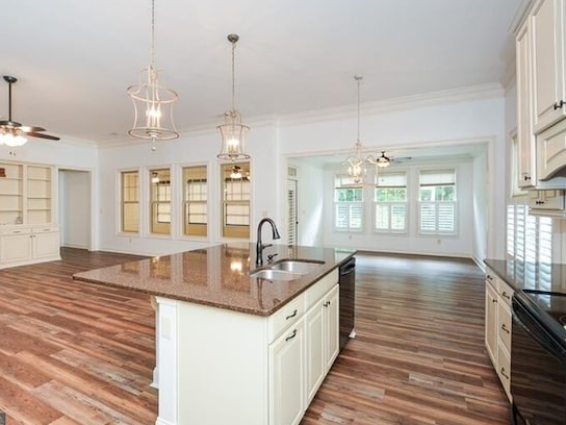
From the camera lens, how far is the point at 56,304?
3.96 meters

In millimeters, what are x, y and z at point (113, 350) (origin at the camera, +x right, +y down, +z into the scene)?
(-1560, 1269, 2766)

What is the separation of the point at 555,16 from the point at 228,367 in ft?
8.04

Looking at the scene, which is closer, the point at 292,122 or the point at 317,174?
the point at 292,122

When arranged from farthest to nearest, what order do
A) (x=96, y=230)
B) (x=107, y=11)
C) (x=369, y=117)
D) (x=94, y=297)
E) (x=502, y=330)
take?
(x=96, y=230)
(x=369, y=117)
(x=94, y=297)
(x=107, y=11)
(x=502, y=330)

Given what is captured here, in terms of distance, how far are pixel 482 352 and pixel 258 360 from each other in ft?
7.99

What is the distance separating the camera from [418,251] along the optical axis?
8.62 metres

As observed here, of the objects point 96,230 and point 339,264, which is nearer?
point 339,264

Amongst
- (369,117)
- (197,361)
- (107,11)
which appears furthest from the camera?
(369,117)

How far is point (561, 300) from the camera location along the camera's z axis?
66.1 inches

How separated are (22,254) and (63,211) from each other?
2852 millimetres

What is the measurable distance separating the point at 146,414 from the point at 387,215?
8.22 m

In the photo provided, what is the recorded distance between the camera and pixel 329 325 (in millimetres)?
2356

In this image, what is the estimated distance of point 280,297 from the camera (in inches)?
63.1

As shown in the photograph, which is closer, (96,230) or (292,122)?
(292,122)

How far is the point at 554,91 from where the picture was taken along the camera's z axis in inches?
64.3

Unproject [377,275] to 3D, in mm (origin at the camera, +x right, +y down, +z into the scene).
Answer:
(1816, 1221, 5991)

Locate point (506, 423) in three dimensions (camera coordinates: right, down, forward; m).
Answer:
(1.38, 1.31, 1.95)

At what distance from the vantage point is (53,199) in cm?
725

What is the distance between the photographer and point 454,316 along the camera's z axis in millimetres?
3791

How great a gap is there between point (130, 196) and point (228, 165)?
10.7ft

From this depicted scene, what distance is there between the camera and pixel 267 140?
19.7 ft

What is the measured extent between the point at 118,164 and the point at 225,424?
782 centimetres
